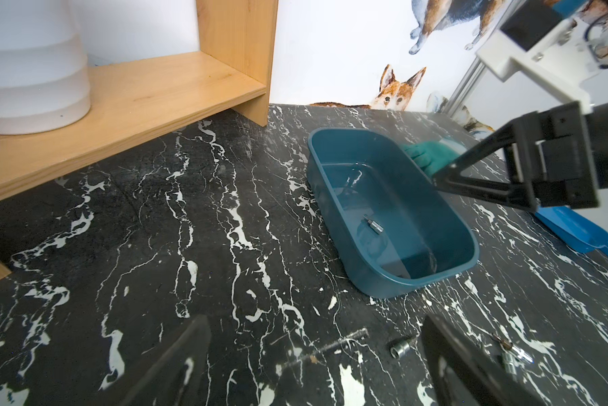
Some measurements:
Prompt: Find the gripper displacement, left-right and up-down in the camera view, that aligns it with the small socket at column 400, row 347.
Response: right: 83 millimeters, down: 141 millimeters

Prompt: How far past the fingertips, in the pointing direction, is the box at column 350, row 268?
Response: 130 millimeters

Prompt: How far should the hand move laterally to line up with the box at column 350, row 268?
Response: right: 37 millimeters

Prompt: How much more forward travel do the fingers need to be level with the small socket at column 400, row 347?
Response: 78 millimeters

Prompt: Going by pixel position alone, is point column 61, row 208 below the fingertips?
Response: no

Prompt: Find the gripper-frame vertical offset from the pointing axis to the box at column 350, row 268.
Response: down: 91 millimeters

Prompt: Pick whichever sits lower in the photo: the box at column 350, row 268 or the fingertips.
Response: the fingertips

